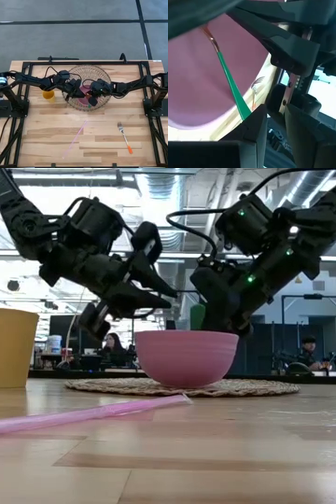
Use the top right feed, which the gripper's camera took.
**Question:** Need depth of the thin green-handled utensil at (232, 88) from the camera.
**Answer:** Roughly 16.0 cm

**Question:** does the gripper need to shift right to line up with the thin green-handled utensil at (232, 88)
**Answer:** No

